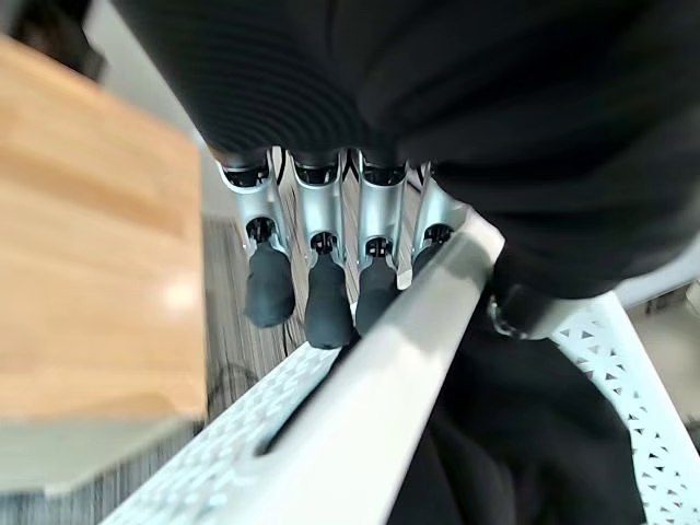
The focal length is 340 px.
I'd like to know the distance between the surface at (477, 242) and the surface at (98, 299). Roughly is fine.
Just about 39 centimeters.
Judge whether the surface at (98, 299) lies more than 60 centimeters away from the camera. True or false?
False
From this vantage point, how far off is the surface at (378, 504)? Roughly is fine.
It's roughly 6 centimeters from the lens.
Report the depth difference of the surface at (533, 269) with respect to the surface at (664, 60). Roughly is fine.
It's 4 centimeters deeper.
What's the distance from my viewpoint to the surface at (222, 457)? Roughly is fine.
The depth is 8 centimeters.
